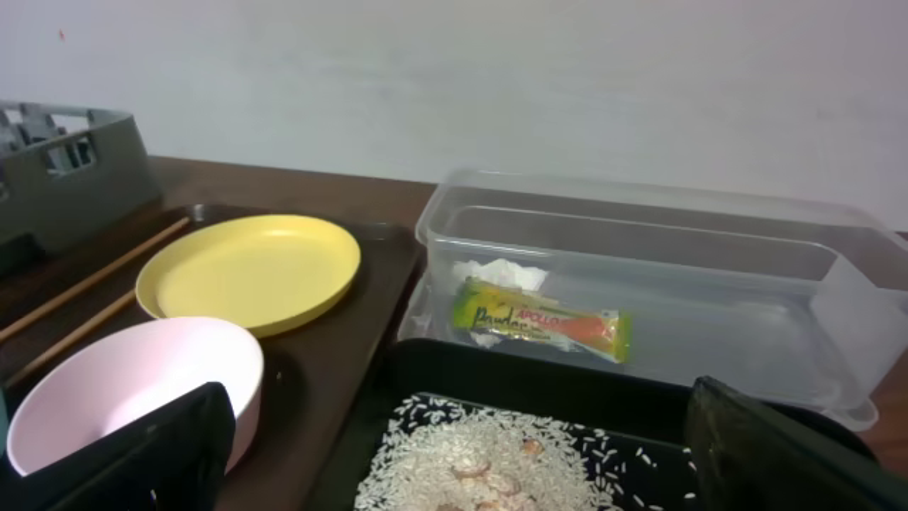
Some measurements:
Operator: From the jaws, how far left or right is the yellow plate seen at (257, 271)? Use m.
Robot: Left: 0.180 m.
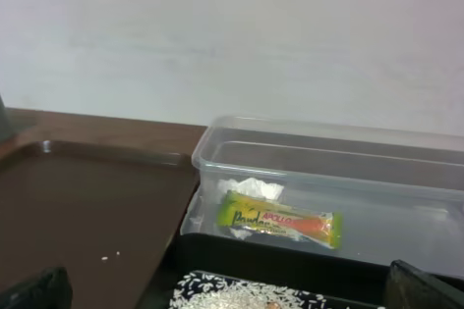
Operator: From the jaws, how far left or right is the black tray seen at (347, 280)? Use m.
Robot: Right: 0.109 m.
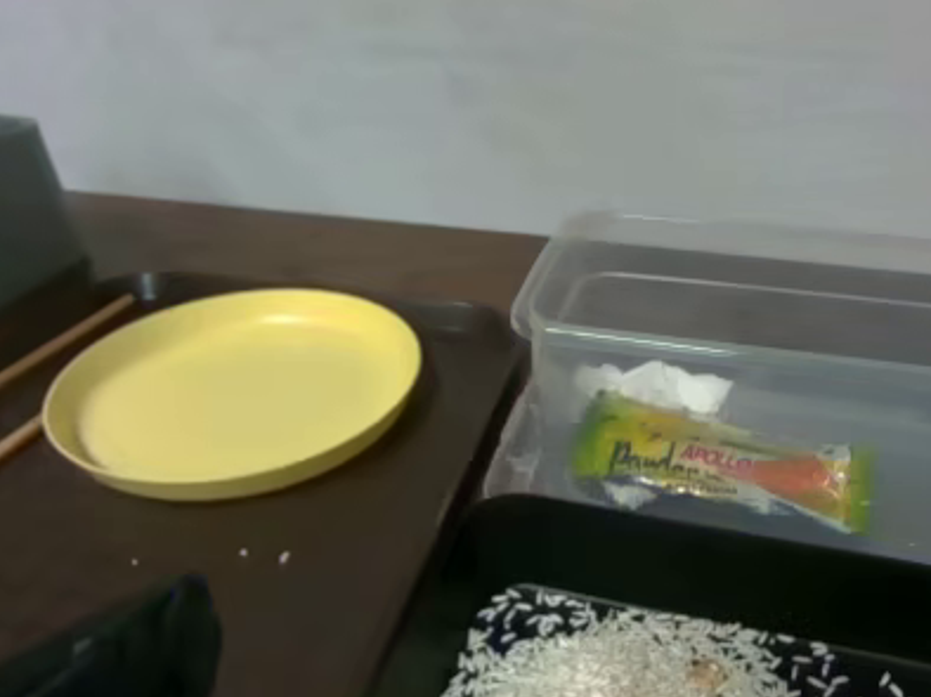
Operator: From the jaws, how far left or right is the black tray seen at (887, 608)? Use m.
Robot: Right: 0.110 m.
